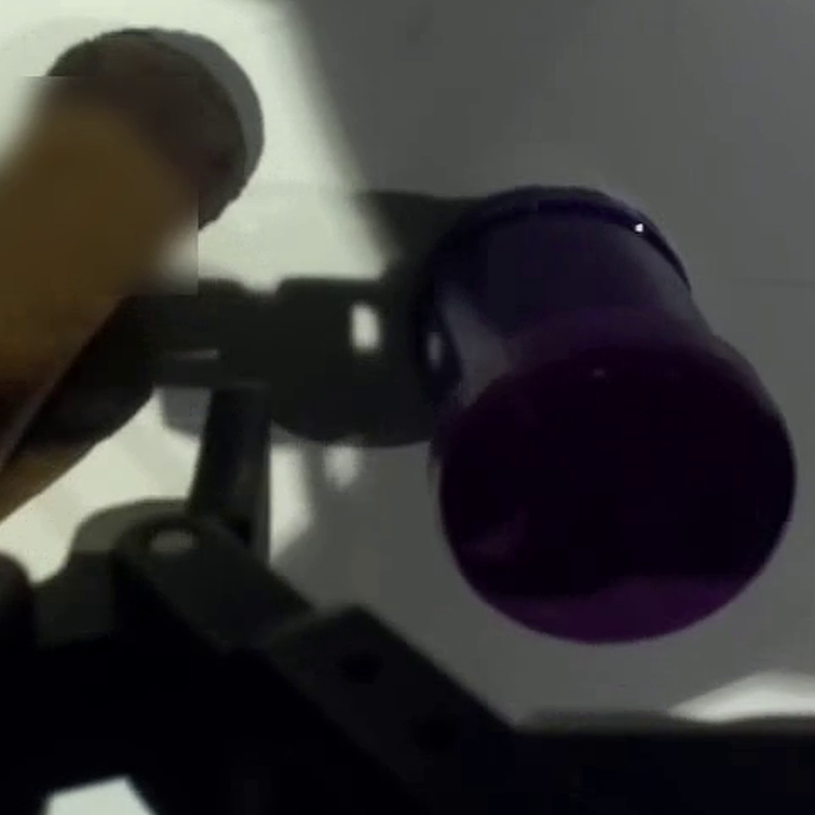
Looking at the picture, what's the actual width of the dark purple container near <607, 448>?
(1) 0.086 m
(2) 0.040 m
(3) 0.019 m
(2) 0.040 m
